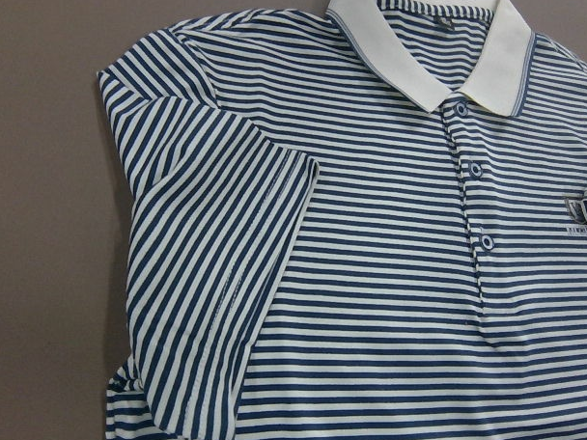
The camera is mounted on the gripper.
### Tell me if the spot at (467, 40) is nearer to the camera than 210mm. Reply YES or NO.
NO

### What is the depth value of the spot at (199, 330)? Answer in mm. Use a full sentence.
In this image, the depth of the spot at (199, 330) is roughly 219mm.

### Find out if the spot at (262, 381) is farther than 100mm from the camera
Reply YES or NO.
YES

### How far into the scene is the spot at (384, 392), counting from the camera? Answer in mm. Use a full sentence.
In this image, the depth of the spot at (384, 392) is roughly 244mm.

